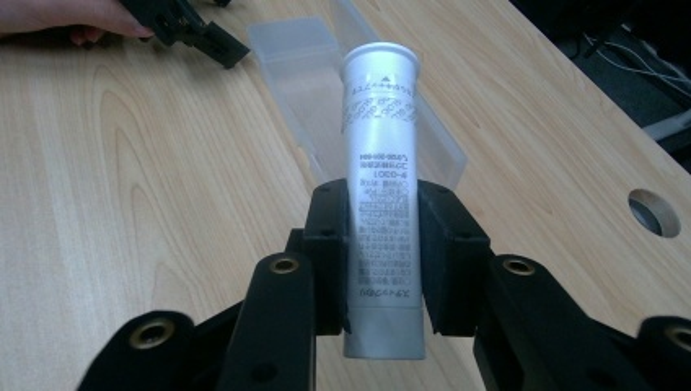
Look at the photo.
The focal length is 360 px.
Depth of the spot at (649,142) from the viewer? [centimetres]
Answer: 36.7 cm
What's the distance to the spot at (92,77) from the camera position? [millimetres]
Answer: 270 mm
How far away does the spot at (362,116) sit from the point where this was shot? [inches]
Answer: 4.2 in
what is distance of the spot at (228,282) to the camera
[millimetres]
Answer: 215 mm
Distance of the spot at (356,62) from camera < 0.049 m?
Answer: No
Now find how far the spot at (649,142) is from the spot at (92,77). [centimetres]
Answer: 52.3 cm
